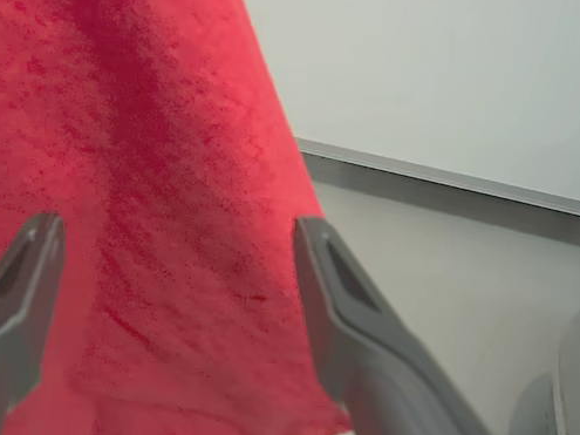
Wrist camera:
Determine whether the surface at (531,410) or the surface at (11,315) is closer to the camera.
=> surface at (11,315)
Which of the surface at (516,265) and the surface at (20,364) is the camera farther from?
=> surface at (516,265)
So how far away from us is the surface at (374,183) in this picture? Answer in metres.
=> 0.84
Check: the surface at (479,358) nearer than 0.35m to camera?
=> No
Tell me the distance from the camera to the surface at (505,15). Answer in metres.
=> 0.61
How far is the surface at (374,183) away from the surface at (479,358)? Answer in metres.
=> 0.28
